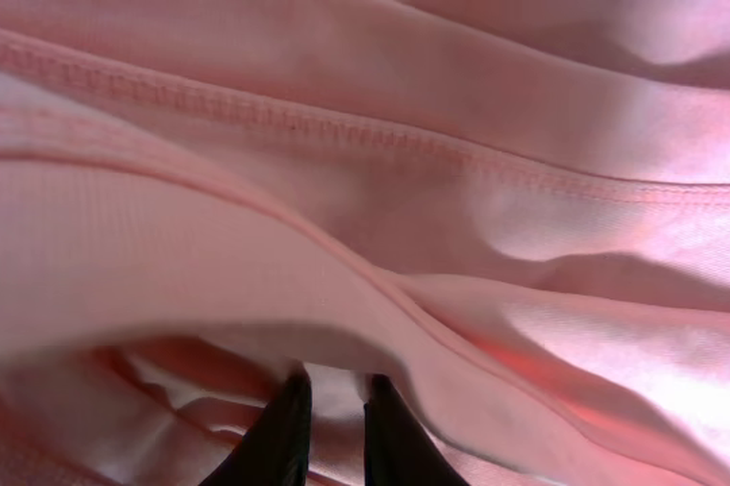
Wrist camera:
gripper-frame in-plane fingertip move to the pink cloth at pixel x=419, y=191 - 2 cm to the right, 4 cm up
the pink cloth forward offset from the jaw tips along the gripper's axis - 2 cm
